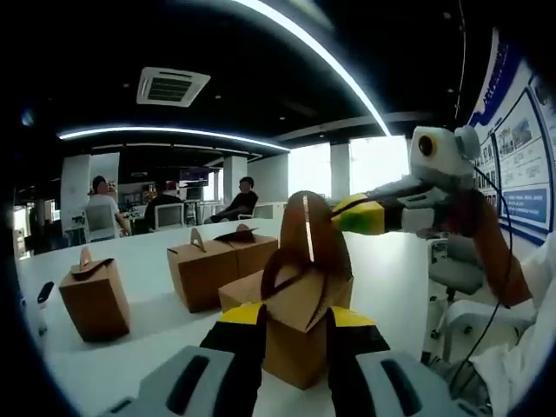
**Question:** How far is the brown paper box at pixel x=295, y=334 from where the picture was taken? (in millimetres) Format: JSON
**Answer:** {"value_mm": 105}

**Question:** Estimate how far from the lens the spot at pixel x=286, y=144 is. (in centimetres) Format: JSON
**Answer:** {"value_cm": 525.2}

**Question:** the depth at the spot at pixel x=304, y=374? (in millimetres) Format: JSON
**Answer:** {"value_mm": 108}

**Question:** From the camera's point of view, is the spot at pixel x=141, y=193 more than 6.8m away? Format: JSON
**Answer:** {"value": false}

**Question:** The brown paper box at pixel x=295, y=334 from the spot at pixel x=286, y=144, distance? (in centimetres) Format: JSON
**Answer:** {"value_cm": 570.7}

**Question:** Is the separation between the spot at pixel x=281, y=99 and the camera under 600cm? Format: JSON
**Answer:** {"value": true}

